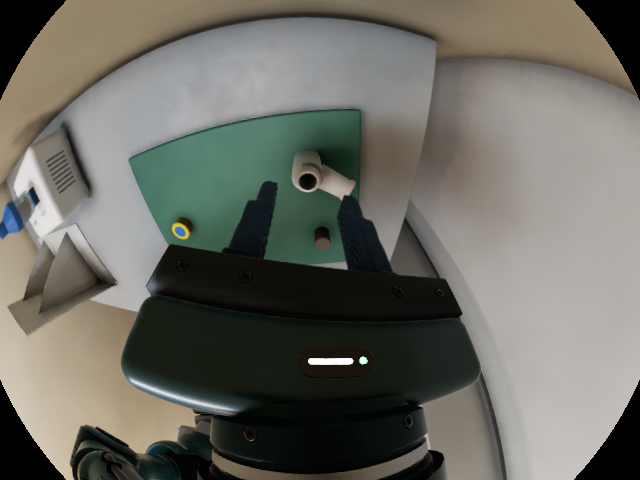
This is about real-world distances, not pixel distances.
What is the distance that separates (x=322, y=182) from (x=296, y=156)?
0.133ft

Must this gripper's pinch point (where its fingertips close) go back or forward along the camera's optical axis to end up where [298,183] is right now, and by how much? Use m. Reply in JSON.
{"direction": "forward", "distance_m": 0.026}

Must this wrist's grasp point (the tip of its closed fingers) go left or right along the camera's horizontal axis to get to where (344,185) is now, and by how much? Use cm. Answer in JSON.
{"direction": "right", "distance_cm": 3.2}

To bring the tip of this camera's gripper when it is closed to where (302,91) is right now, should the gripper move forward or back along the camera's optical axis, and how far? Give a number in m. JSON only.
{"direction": "forward", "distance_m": 0.025}

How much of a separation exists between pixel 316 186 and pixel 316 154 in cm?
4.8

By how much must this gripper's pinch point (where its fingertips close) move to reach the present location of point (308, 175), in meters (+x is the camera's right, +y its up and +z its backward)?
(-0.004, 0.037, -0.059)

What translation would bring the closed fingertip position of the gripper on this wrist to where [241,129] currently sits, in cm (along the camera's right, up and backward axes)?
(-7.4, 8.6, -3.8)

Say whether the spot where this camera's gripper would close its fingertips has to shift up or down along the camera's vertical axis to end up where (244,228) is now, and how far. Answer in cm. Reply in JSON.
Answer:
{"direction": "down", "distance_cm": 2.4}

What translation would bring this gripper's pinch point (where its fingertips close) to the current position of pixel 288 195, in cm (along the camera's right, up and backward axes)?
(-2.9, 2.4, -9.5)

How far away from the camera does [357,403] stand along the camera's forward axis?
1.31 inches

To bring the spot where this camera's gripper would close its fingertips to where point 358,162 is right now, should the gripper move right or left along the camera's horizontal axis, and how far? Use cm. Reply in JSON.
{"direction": "right", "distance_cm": 5.1}

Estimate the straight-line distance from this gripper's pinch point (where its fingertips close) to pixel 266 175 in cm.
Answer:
10.2

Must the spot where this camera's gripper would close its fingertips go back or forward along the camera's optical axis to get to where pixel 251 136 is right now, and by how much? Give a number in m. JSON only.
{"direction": "forward", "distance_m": 0.045}

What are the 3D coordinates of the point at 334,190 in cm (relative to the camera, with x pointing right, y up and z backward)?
(1.4, 4.8, -20.1)

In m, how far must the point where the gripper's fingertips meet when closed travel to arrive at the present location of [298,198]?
0.10

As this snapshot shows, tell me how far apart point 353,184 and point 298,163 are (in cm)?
5.6

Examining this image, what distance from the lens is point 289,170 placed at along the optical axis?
0.22 meters

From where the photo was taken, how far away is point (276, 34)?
131mm

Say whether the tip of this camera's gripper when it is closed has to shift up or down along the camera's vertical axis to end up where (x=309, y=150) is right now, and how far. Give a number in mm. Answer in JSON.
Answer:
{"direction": "up", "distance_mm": 64}

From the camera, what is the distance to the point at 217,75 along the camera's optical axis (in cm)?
15.1
